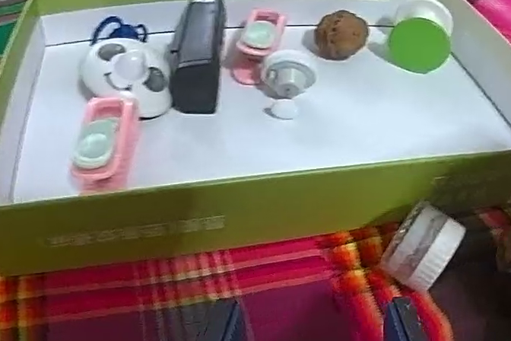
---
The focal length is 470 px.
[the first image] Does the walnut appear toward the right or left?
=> Right.
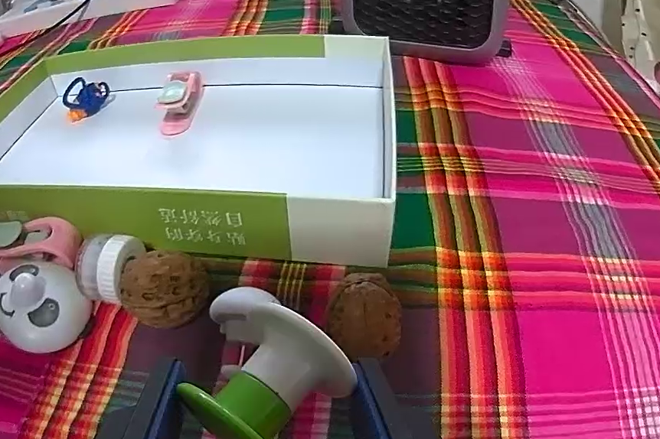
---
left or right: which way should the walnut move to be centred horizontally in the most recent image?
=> Right.
